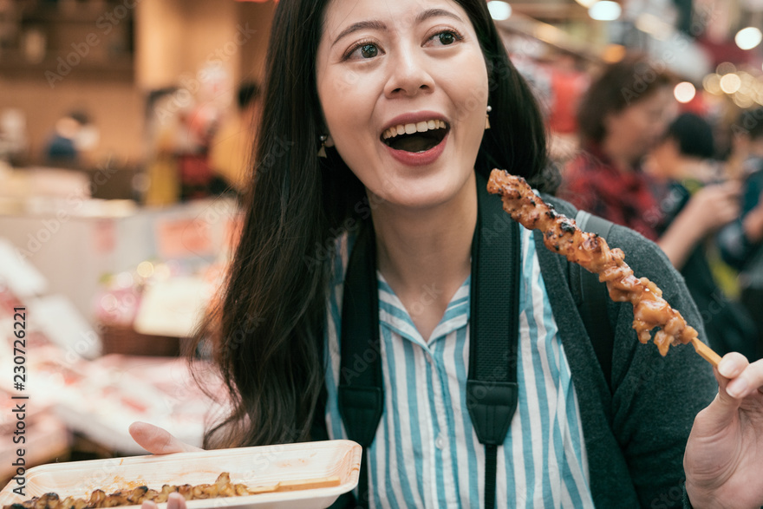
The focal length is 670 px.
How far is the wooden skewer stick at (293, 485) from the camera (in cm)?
138.8
